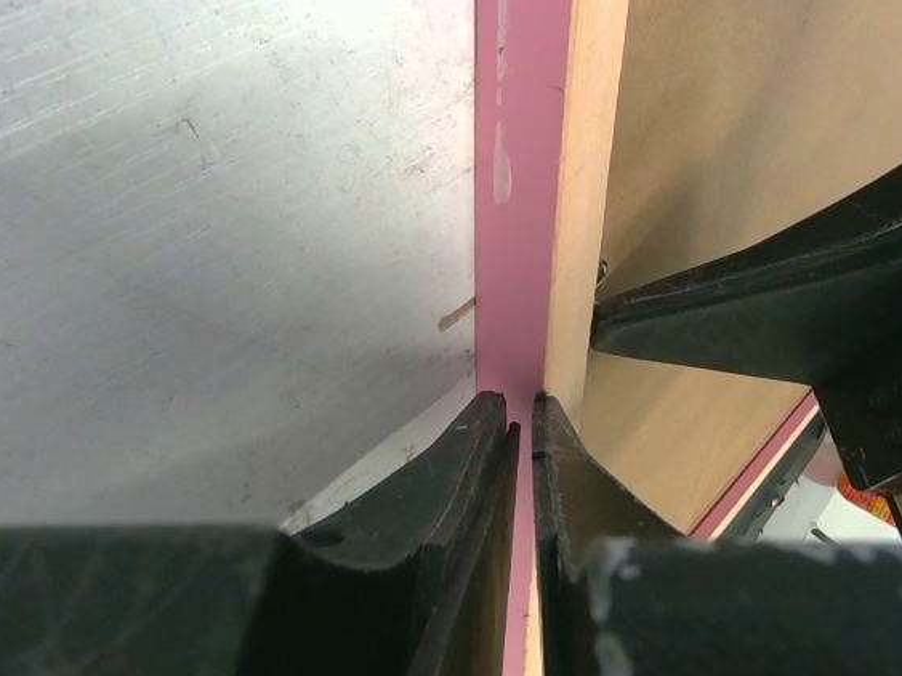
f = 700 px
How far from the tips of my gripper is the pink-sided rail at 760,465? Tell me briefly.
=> The pink-sided rail at 760,465 is 27.7 centimetres away.
